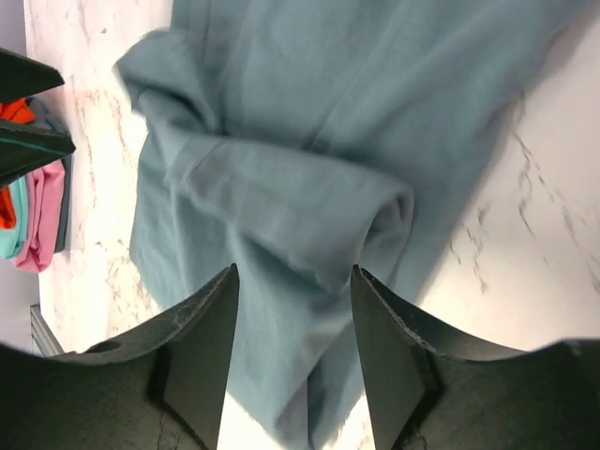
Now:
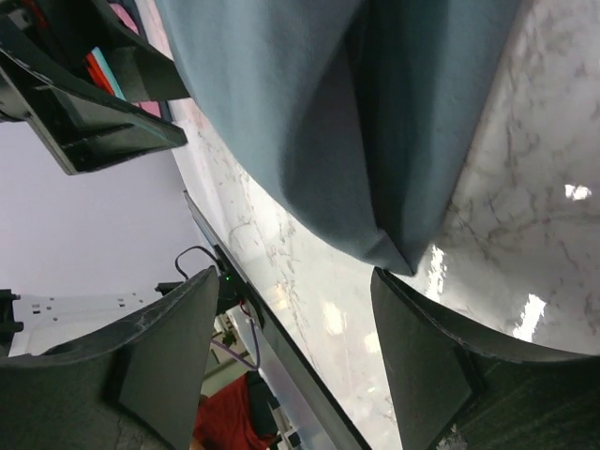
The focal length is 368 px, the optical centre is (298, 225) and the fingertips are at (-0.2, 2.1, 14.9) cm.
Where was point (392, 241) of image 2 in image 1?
[308, 438]
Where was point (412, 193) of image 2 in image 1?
[323, 416]
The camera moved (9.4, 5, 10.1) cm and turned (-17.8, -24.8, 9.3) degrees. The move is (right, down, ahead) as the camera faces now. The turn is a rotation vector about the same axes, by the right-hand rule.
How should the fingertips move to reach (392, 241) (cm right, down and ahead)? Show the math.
Match in image 1: (308, 438)
Lens distortion: small
With the camera's turn undone = (308, 438) rotated by (17.8, 24.8, -9.3) degrees = (496, 303)
Disparity in x = 496 - 392 = 104 px
Pixels from centre = 496 - 298 = 198 px
Depth = (focal length · move right - pixels from centre · move ahead) / disparity = (368 · 9.4 - 198 · 10.1) / 104 = (3459.2 - 1999.8) / 104 = 1459.4 / 104 = 14.0 cm
Right of the camera = (x - centre x) · depth / focal length = (392 - 298) · 14.0 / 368 = 3.6 cm
Down from the camera = (y - centre y) · depth / focal length = (241 - 225) · 14.0 / 368 = 0.6 cm
Offset = (right, down, depth) - fingertips = (3.6, 0.6, 14.0) - (-0.2, 2.1, 14.9) = (3.8, -1.5, -0.9) cm
Between the fingers? maybe
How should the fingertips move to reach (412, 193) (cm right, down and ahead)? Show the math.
Match in image 1: (323, 416)
Lens distortion: small
With the camera's turn undone = (323, 416) rotated by (17.8, 24.8, -9.3) degrees = (511, 283)
Disparity in x = 511 - 412 = 99 px
Pixels from centre = 511 - 298 = 213 px
Depth = (focal length · move right - pixels from centre · move ahead) / disparity = (368 · 9.4 - 213 · 10.1) / 99 = (3459.2 - 2151.3) / 99 = 1307.9 / 99 = 13.2 cm
Right of the camera = (x - centre x) · depth / focal length = (412 - 298) · 13.2 / 368 = 4.1 cm
Down from the camera = (y - centre y) · depth / focal length = (193 - 225) · 13.2 / 368 = -1.1 cm
Offset = (right, down, depth) - fingertips = (4.1, -1.1, 13.2) - (-0.2, 2.1, 14.9) = (4.3, -3.2, -1.7) cm
Between the fingers? no
